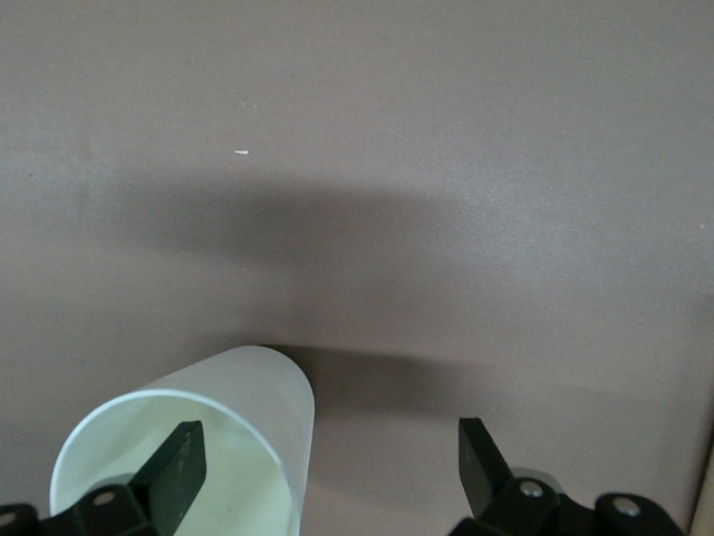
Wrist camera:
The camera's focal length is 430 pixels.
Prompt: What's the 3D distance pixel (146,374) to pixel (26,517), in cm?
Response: around 11.4 cm

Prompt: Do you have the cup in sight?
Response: yes

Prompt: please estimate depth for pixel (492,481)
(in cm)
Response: around 11.3 cm

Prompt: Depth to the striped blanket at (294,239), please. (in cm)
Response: no striped blanket in this image

